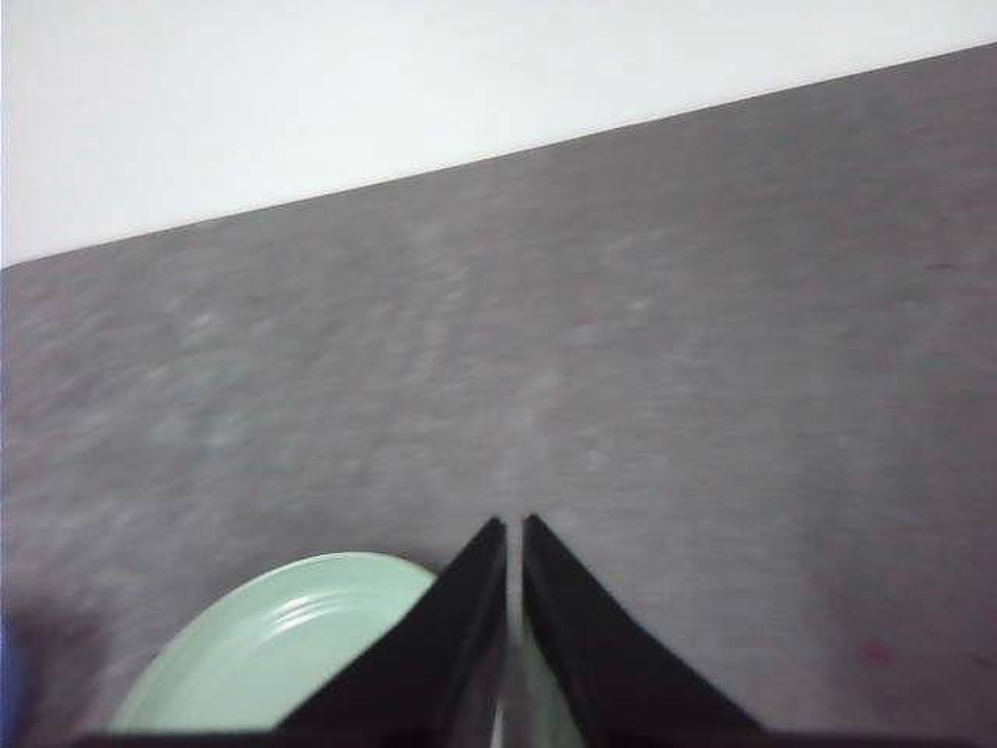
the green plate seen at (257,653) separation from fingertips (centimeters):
30.5
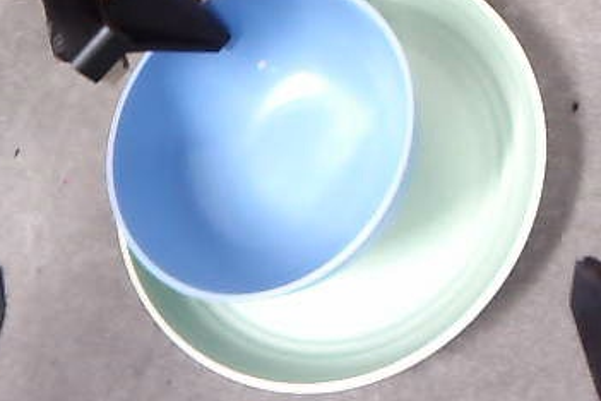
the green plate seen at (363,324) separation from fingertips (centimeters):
21.6
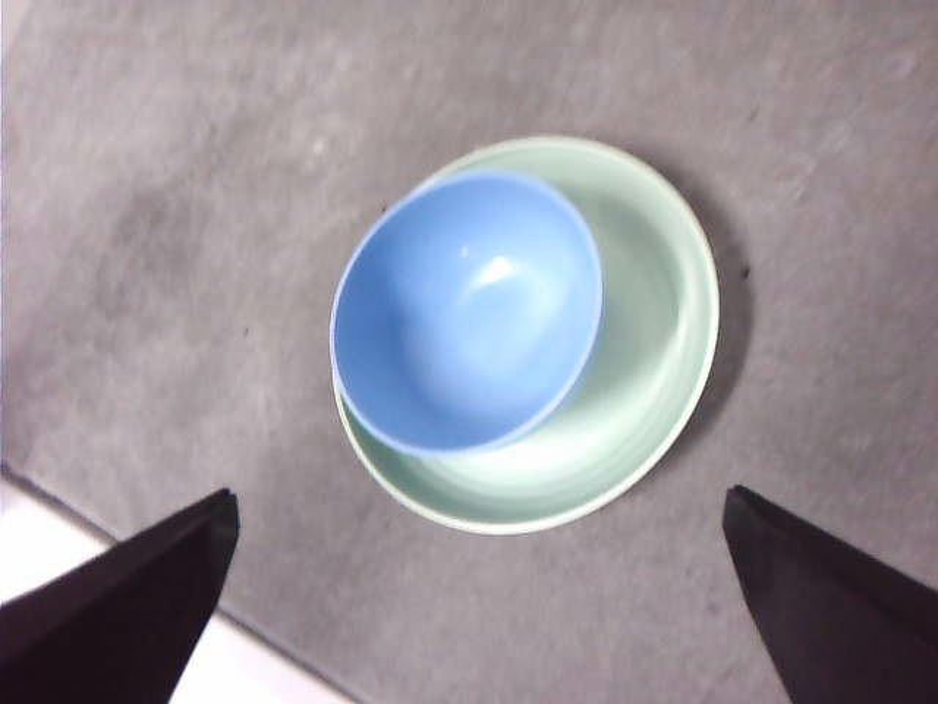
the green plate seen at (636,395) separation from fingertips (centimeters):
19.6
